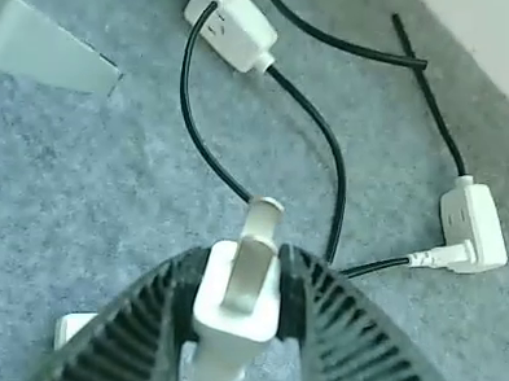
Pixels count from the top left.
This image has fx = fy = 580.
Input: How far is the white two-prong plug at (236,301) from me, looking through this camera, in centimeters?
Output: That's 10.9 cm.
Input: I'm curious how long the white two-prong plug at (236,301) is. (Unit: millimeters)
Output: I'd put the white two-prong plug at (236,301) at 23 mm.
